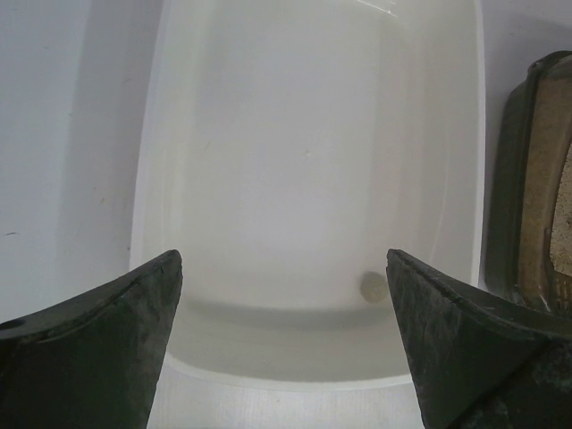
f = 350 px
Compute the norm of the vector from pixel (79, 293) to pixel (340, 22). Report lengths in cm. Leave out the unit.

43.1

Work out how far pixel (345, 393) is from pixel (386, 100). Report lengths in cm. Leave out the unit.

35.6

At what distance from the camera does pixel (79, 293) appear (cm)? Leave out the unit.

34.8

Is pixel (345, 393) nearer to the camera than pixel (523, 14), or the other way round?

pixel (345, 393)

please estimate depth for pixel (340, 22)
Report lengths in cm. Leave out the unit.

43.2

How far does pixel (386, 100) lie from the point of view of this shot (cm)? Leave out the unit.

43.7

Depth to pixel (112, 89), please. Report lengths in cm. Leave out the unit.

37.2

